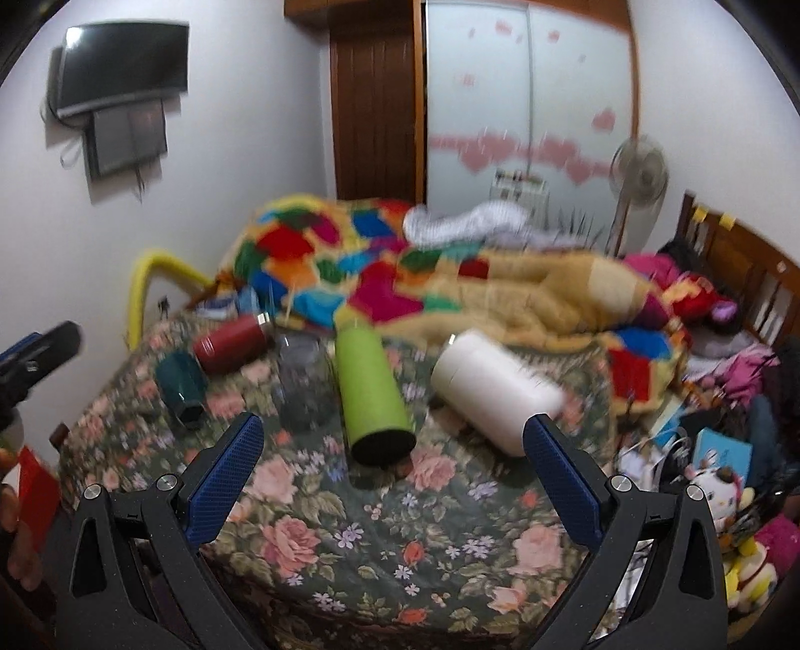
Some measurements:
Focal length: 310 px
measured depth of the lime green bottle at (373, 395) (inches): 12
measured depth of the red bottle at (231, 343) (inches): 16
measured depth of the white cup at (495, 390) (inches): 11
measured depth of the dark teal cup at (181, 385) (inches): 13
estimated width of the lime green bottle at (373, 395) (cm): 6
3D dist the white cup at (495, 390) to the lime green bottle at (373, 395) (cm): 12
